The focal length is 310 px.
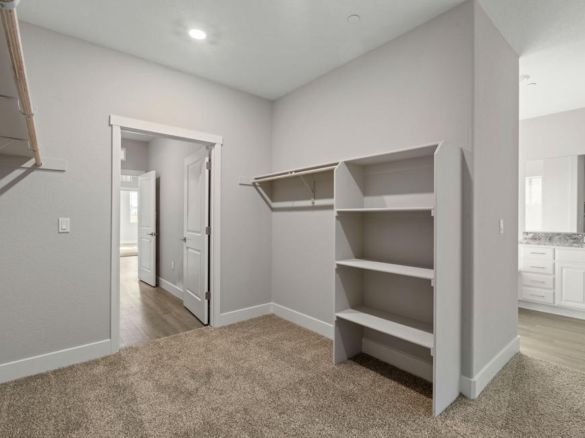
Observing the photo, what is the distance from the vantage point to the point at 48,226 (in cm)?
247

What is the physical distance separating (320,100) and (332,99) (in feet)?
0.60

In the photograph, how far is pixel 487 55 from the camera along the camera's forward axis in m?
2.23

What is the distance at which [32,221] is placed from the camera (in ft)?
7.92

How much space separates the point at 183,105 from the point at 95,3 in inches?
43.0

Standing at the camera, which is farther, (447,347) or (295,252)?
(295,252)

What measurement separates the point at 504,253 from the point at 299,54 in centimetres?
249

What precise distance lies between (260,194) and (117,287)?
180cm

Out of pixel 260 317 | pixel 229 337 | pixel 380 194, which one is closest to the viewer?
pixel 380 194

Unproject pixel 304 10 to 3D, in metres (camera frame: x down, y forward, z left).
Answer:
(-1.51, 2.22, -0.09)

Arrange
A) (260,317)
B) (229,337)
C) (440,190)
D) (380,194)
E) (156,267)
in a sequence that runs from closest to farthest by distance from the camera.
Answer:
(440,190) → (380,194) → (229,337) → (260,317) → (156,267)

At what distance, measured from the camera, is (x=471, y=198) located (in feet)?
6.84

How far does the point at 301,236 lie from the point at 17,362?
2578mm

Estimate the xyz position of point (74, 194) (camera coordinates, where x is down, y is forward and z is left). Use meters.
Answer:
(-0.20, 2.58, 1.80)

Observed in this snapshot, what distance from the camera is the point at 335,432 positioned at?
5.69 ft

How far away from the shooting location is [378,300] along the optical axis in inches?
105

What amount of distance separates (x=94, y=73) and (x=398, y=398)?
138 inches

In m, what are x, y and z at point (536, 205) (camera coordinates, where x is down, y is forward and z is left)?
(-0.19, 4.22, -3.42)

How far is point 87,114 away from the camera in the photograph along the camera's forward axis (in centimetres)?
263

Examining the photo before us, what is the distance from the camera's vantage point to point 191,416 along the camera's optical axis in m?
1.90

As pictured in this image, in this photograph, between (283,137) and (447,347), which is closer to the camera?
(447,347)

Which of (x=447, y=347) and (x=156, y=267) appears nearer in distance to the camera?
(x=447, y=347)

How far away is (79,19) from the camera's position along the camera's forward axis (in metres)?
2.34
